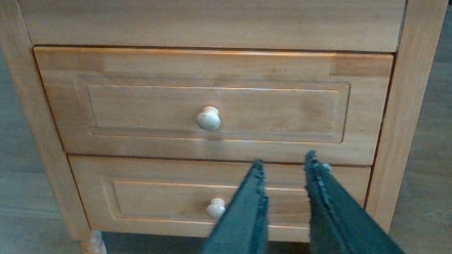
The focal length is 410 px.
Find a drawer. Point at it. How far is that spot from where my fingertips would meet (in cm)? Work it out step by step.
Where the fingertips would meet: pixel (275, 169), depth ≈ 10.0 cm
Drawer: pixel (123, 102), depth ≈ 44.9 cm
Forward = object depth − fingertip depth = 44.9 − 10.0 = 34.9 cm
Right of the fingertips ≈ -14.0 cm
Down from the fingertips ≈ 0.5 cm
Distance = √(forward² + right² + down²) = √(34.9² + (-14.0)² + 0.5²) = 37.6 cm
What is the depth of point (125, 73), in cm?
42.8
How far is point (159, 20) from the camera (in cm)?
39.5
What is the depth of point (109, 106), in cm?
45.3
